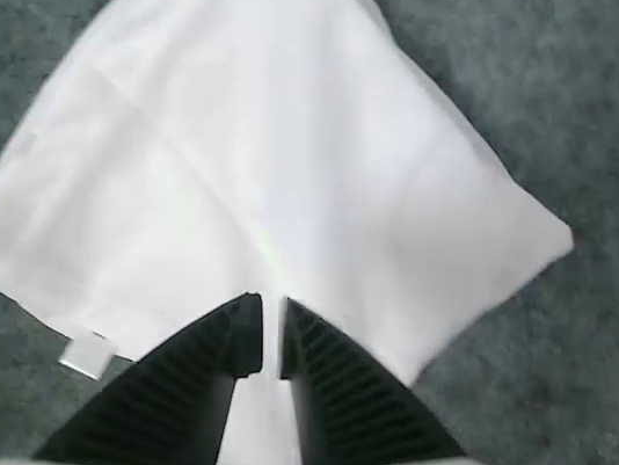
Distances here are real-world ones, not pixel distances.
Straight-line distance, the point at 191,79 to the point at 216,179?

0.036 meters

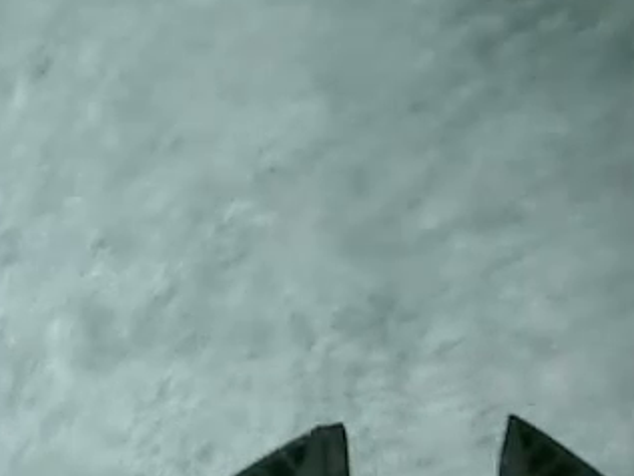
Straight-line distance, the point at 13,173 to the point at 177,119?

0.044 meters

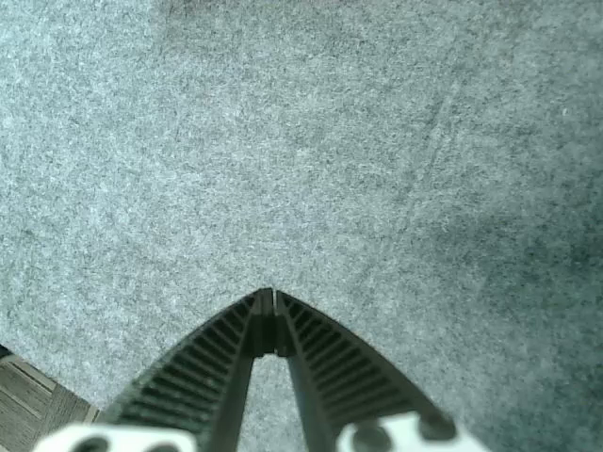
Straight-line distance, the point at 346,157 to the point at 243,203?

0.065 meters

